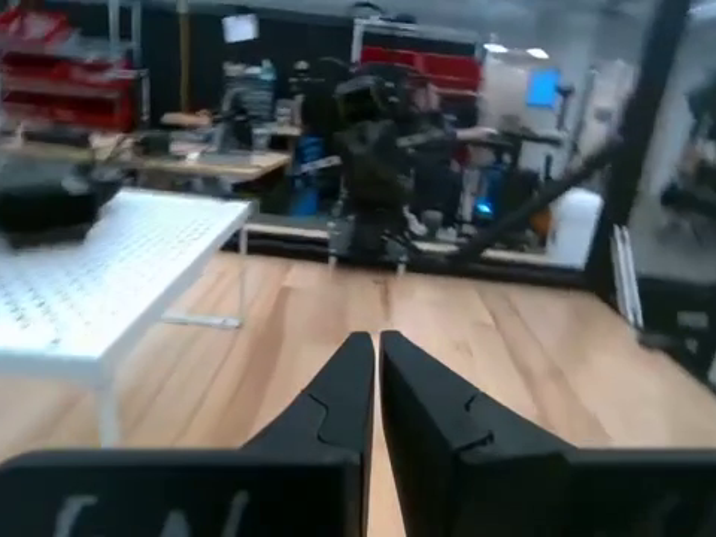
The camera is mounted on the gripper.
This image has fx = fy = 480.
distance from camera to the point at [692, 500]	1.4 in
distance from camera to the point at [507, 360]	21.3 in
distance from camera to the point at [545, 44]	162.8 in
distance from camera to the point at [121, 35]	146.9 in
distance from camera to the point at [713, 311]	31.6 in
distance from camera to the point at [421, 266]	31.0 in
